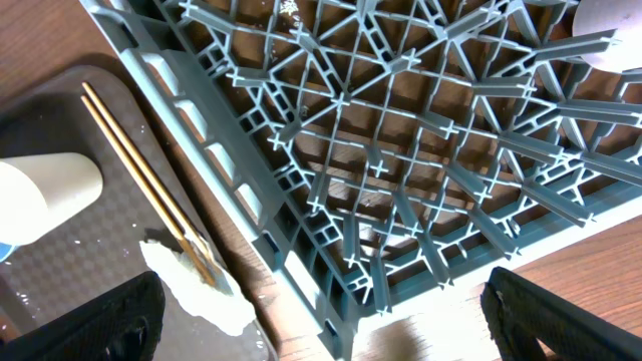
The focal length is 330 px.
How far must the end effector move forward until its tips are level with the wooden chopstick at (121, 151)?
24.4cm

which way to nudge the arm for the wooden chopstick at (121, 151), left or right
left

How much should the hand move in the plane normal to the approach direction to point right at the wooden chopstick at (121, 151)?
20.5cm to the left, 4.3cm down

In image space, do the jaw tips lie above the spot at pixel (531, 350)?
yes

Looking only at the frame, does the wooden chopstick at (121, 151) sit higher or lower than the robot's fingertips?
higher

